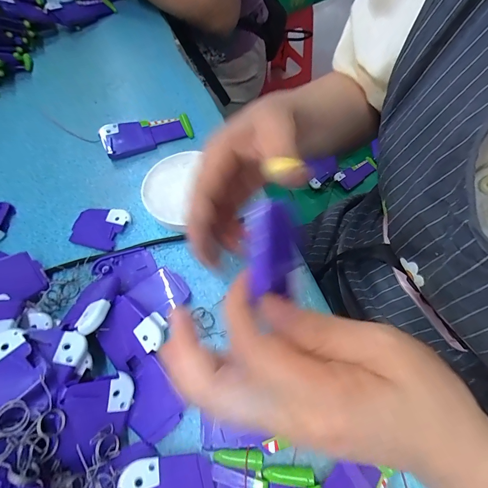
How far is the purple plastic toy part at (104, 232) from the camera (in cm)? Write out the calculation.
Edges: (74, 223), (130, 222)
Real size ≈ 6.5 cm
Size in pixels = √((130 - 74)² + (223 - 222)²) = 56 px
Focal length ≈ 290 px
Depth = focal length × real size / size in pixels = 290 × 6.5 / 56 = 33.7 cm
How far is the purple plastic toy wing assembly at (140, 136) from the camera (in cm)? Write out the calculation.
Edges: (101, 144), (190, 122)
Real size ≈ 12.5 cm
Size in pixels = √((190 - 101)² + (144 - 122)²) = 92 px
Depth = focal length × real size / size in pixels = 290 × 12.5 / 92 = 39.4 cm
